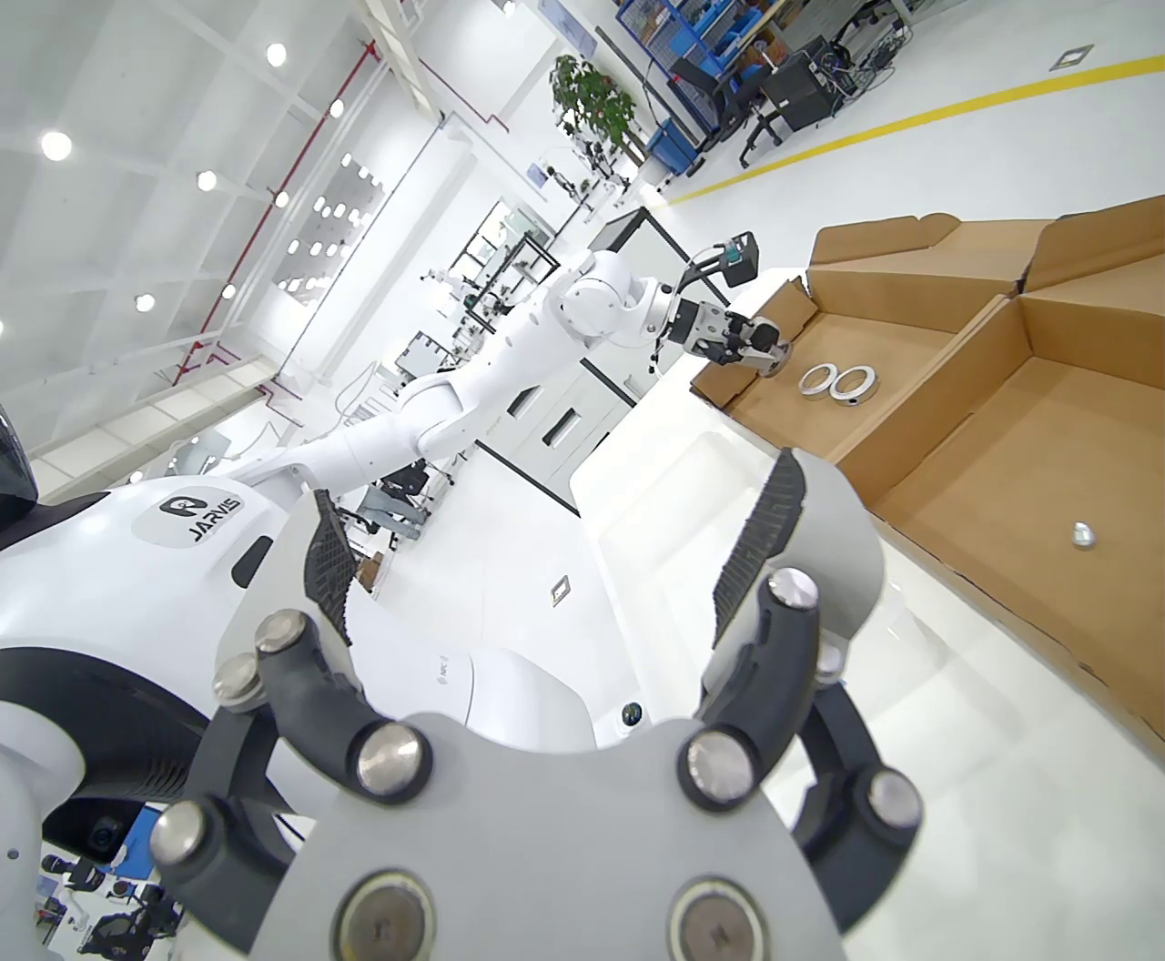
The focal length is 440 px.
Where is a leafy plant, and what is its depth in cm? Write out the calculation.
Pixel: (592, 105)
Endpoints: (551, 89), (632, 119)
Span in the image = √((632 − 551)² + (119 − 89)²) = 86 px
Real span ≈ 75.7 cm
Distance from the camera = focal length × real span / span in the image = 440 × 75.7 / 86 = 387.3 cm
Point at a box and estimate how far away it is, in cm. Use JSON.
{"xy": [1025, 425], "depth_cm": 33.0}
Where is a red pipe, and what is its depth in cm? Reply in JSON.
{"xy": [369, 48], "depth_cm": 476.0}
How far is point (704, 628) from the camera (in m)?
0.476
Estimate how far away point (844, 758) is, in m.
0.068
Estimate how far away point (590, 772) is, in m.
0.055
